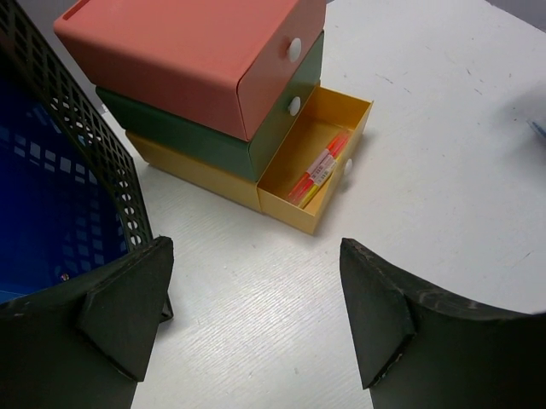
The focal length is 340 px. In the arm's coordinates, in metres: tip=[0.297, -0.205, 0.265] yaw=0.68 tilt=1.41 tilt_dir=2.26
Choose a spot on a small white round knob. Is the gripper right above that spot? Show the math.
Small white round knob: at (294, 106)
Where the gripper would land: (278, 337)
Offset right in the picture ≈ 0.027 m
Offset up in the picture ≈ 0.225 m
Picture right, in the arm's axes = (cos(yaw), sin(yaw)) = (cos(0.68), sin(0.68)) = (0.778, 0.629)
Picture up, in the arm's axes = (-sin(yaw), cos(yaw)) = (-0.629, 0.778)
Move = offset right × picture right + offset up × picture up = 0.027 × (0.778, 0.629) + 0.225 × (-0.629, 0.778) = (-0.121, 0.192) m
Target = tip + move = (0.297, -0.205) + (-0.121, 0.192) = (0.176, -0.013) m
Distance to move = √((-0.121)² + 0.192²) = 0.227 m
Lined up (within 0.02 m)? 0.227 ≥ 0.02, so no
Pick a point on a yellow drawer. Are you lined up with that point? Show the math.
Yellow drawer: at (330, 111)
Where the gripper would land: (278, 337)
Offset right in the picture ≈ 0.082 m
Offset up in the picture ≈ 0.300 m
Picture right, in the arm's axes = (cos(yaw), sin(yaw)) = (cos(0.68), sin(0.68)) = (0.778, 0.629)
Picture up, in the arm's axes = (-sin(yaw), cos(yaw)) = (-0.629, 0.778)
Move = offset right × picture right + offset up × picture up = 0.082 × (0.778, 0.629) + 0.300 × (-0.629, 0.778) = (-0.125, 0.285) m
Target = tip + move = (0.297, -0.205) + (-0.125, 0.285) = (0.172, 0.080) m
Distance to move = √((-0.125)² + 0.285²) = 0.311 m
Lined up (within 0.02 m)? 0.311 ≥ 0.02, so no
